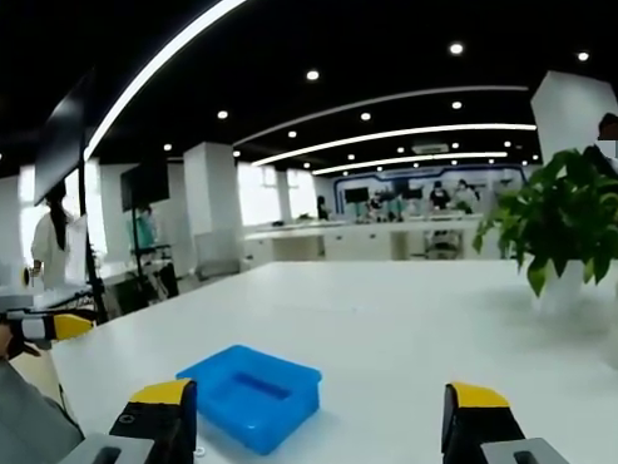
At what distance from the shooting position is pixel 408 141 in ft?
15.572

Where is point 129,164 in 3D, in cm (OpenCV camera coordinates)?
(-310.2, -124.0, 374.9)

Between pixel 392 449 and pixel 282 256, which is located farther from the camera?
pixel 282 256

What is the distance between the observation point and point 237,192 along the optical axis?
4418mm

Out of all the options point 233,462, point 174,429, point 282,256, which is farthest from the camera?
point 282,256

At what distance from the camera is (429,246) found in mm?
4074

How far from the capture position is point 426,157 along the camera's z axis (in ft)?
15.411

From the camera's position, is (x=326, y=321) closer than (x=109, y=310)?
Yes

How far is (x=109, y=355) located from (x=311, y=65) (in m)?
3.159

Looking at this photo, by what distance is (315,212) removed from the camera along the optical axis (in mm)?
5247

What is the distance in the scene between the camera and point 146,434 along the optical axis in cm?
7.3

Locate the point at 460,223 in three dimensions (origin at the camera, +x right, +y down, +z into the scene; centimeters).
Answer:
(159.9, -11.7, 248.5)

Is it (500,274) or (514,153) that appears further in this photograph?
(514,153)

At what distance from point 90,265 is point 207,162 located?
344.2cm

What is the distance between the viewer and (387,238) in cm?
262.3

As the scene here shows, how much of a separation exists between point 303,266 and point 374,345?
31.89 inches

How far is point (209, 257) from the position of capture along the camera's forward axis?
100.79 inches

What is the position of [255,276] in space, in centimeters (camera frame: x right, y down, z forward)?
(-23.1, 18.8, 110.4)

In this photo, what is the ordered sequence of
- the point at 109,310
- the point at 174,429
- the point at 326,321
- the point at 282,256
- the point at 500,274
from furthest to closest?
the point at 282,256 > the point at 109,310 > the point at 500,274 > the point at 326,321 > the point at 174,429

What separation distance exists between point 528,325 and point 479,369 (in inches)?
7.67

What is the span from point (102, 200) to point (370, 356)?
4.504 metres

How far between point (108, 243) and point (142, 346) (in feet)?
13.005

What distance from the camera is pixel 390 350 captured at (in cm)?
40.1
